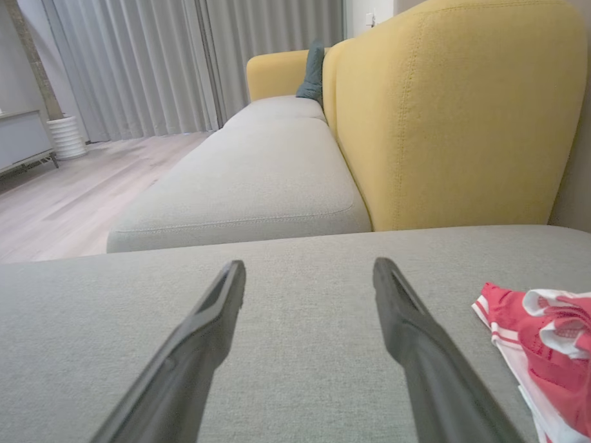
- range to the yellow backrest seen at column 453, row 108 (metres): 0.47
- farthest of the spot at pixel column 9, row 123 and the spot at pixel column 255, row 28: spot at pixel column 255, row 28
- sensor-to-spot at pixel column 227, row 5 distance (metres): 3.30
- the spot at pixel column 256, row 149 distance to camera (metres): 1.00
- depth reading for the spot at pixel column 23, row 119 (metres): 2.54
- distance from camera to the spot at pixel column 182, row 84 (metres): 3.59
- depth at the spot at pixel column 559, row 314 (metres): 0.16
